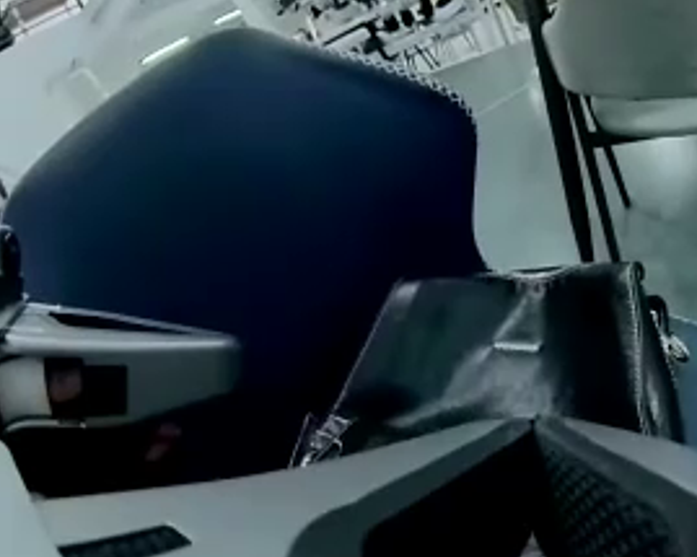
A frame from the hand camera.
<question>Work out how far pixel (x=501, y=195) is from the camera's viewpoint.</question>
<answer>Approximately 132.2 cm</answer>
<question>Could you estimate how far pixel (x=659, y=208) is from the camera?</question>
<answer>Approximately 81.1 cm</answer>
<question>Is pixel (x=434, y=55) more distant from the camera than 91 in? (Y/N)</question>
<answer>Y</answer>
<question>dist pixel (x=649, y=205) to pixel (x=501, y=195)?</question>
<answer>Approximately 56.3 cm</answer>
